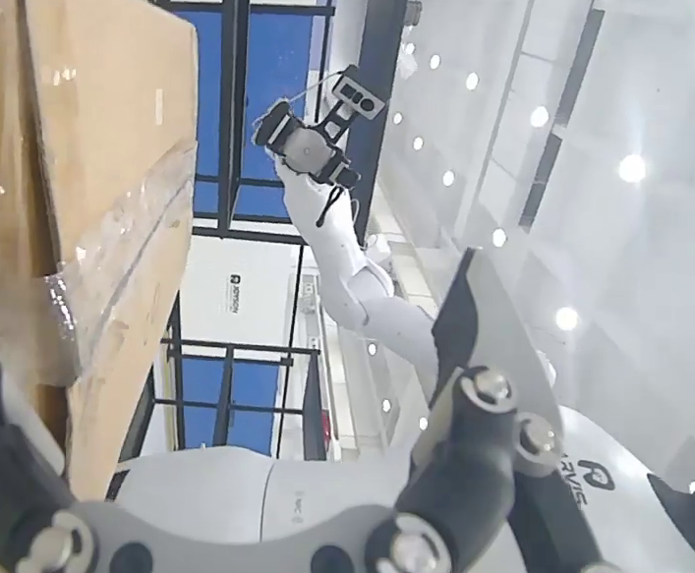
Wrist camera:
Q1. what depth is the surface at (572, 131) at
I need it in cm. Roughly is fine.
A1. ~482 cm.

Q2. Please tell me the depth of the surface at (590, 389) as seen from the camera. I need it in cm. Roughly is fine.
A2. ~485 cm.

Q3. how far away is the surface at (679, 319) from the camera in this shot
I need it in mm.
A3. ~4303 mm.

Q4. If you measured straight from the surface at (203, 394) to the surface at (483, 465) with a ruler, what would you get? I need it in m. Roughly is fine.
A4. ~3.90 m.

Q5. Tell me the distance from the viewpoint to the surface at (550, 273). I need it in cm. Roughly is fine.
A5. ~520 cm.

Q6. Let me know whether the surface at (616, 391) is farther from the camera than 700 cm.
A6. No.

